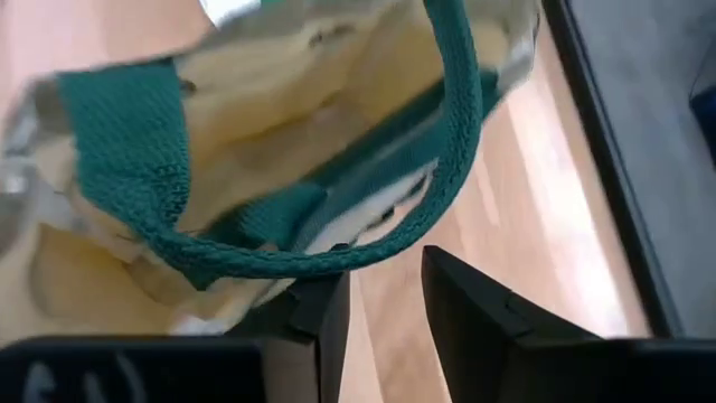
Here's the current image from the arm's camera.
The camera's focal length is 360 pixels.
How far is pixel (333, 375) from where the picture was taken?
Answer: 7.6 centimeters
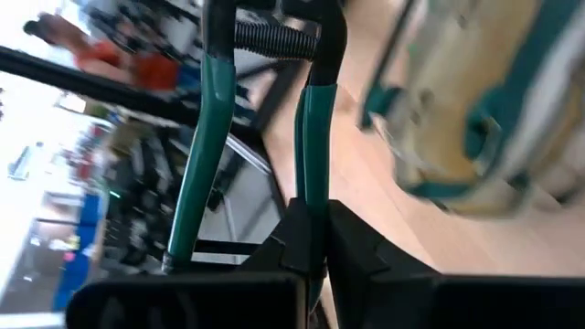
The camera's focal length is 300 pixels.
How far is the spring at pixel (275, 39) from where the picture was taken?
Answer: 9.0 centimeters
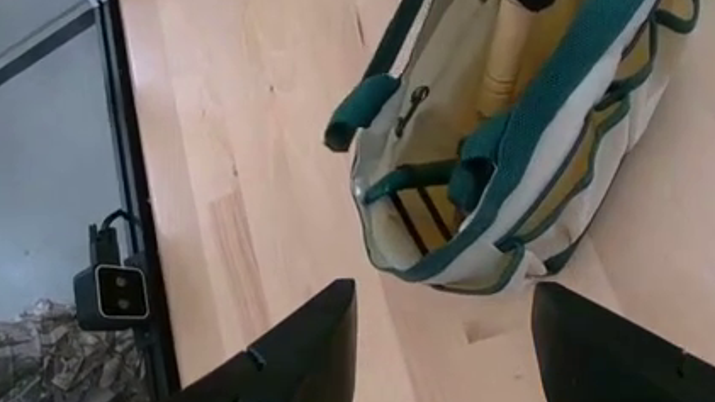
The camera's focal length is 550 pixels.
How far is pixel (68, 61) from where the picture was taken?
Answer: 58.6 centimeters
